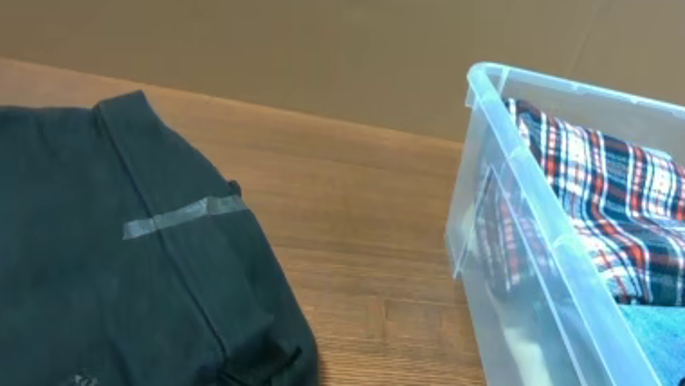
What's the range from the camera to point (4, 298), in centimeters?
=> 28.2 cm
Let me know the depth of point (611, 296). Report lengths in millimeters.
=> 198 mm
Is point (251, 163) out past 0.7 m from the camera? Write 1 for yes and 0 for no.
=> 0
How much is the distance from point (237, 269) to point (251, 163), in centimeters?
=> 21.3 cm
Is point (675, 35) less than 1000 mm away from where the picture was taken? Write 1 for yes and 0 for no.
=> 1
